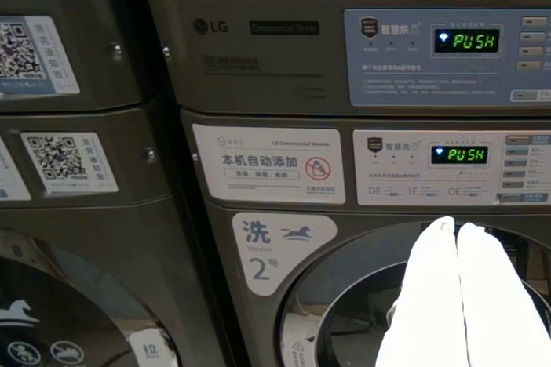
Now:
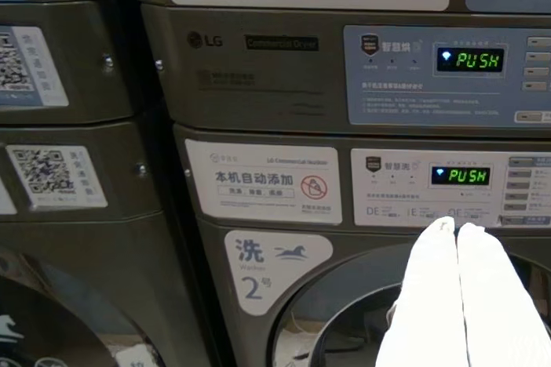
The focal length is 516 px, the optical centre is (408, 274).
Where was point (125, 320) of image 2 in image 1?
[138, 304]
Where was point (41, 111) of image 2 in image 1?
[54, 99]
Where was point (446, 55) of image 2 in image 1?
[443, 36]
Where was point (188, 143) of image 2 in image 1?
[196, 127]
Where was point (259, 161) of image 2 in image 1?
[264, 144]
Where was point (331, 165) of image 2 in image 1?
[334, 146]
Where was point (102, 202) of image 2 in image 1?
[113, 187]
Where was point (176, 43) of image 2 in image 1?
[183, 30]
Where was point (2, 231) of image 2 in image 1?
[18, 217]
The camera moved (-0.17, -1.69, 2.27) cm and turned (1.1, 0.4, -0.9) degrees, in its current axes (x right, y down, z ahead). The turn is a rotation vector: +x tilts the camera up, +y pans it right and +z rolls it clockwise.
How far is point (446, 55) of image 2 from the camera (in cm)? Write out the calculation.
In image 1: (443, 36)
Lens distortion: small
With the camera's turn undone = (443, 36) rotated by (-1.1, -0.4, 0.9) degrees = (443, 49)
Parallax in y = 49 − 55 = -6 px, too small to triangulate
Depth by eye ≈ 53.5 cm
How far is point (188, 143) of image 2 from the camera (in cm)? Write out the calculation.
In image 1: (196, 127)
Lens distortion: small
With the camera's turn undone = (196, 127) rotated by (-1.1, -0.4, 0.9) degrees = (195, 134)
Parallax in y = 134 − 143 = -9 px, too small to triangulate
Depth by eye ≈ 61.7 cm
